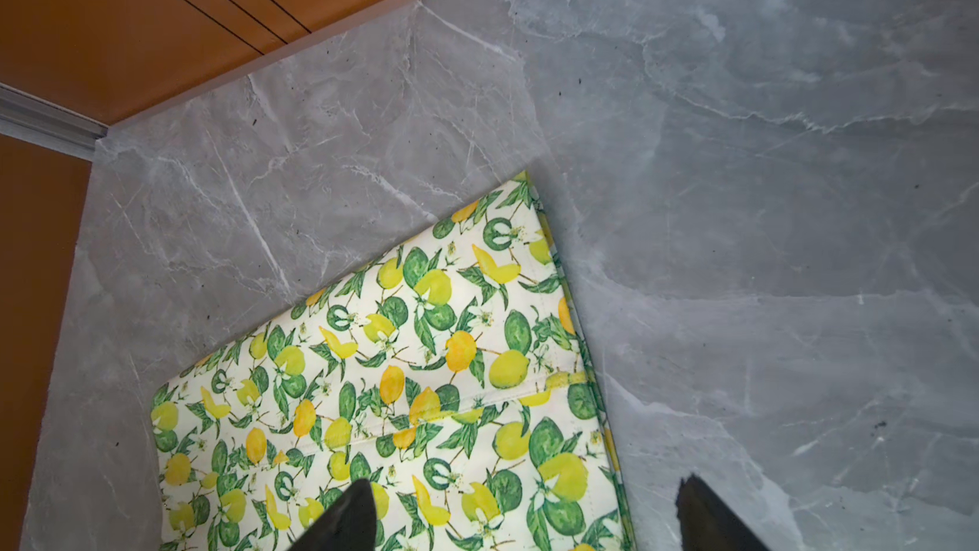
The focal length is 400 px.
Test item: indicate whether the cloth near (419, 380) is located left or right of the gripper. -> left
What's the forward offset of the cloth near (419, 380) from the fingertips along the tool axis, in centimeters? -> approx. 13.8 centimeters
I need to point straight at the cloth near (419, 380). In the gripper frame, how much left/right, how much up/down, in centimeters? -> 7.1 centimeters left and 8.3 centimeters down
